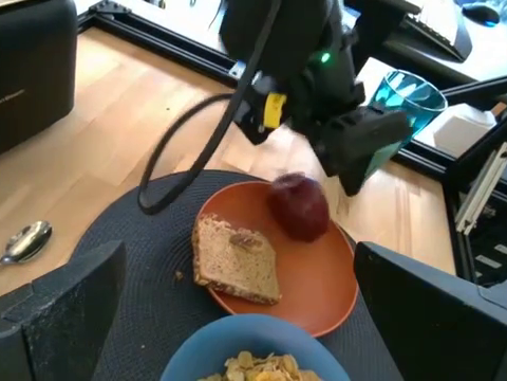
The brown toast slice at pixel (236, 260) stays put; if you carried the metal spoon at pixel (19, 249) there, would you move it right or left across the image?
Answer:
right
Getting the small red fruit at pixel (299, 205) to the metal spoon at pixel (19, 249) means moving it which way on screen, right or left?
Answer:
left
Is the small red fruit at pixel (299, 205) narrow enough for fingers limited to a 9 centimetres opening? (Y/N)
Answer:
Y
